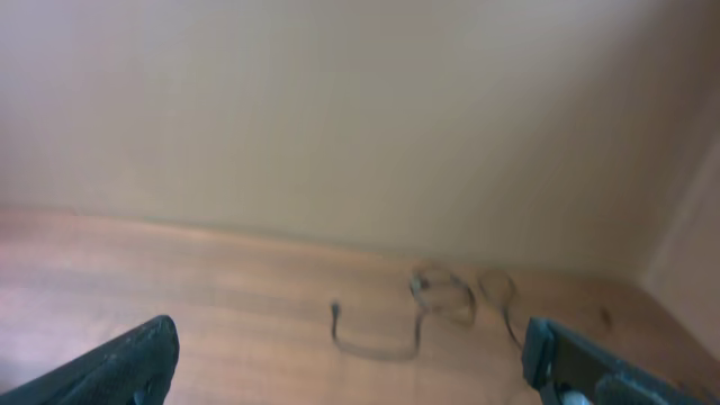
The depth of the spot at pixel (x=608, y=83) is 24.6 inches.
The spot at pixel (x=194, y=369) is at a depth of 18.7 inches.
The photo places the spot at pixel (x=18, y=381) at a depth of 17.3 inches.
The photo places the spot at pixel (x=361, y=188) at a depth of 29.4 inches.
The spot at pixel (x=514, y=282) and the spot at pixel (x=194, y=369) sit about 23.1 inches from each other.
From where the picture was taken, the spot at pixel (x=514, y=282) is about 28.5 inches away.
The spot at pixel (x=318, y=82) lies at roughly 26.5 inches from the camera.
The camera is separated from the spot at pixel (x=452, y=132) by 27.0 inches.
